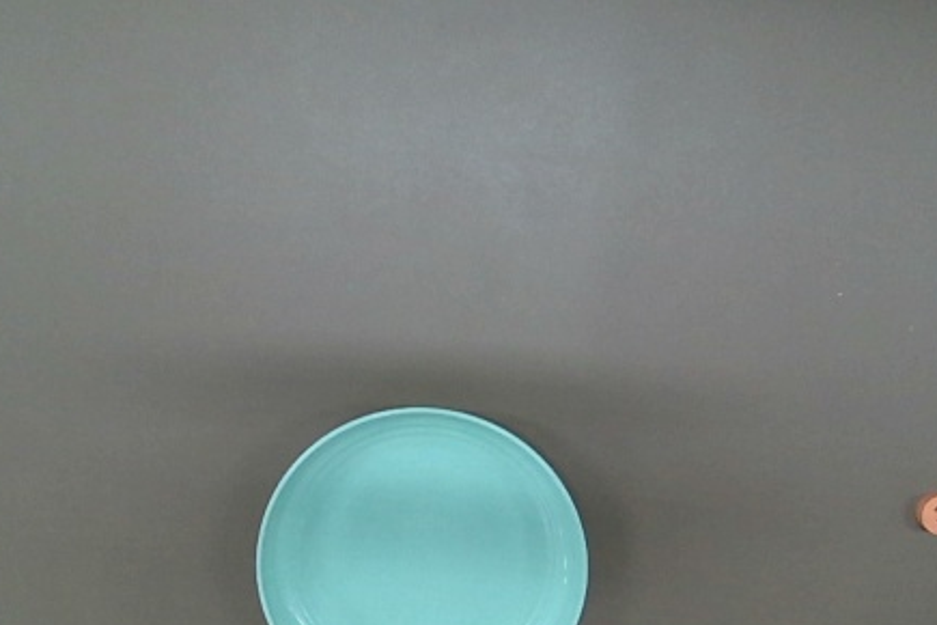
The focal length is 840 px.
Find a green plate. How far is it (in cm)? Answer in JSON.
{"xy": [423, 557], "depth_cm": 51.8}
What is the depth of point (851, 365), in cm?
50.3
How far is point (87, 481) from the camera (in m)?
0.520
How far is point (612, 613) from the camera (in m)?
0.525
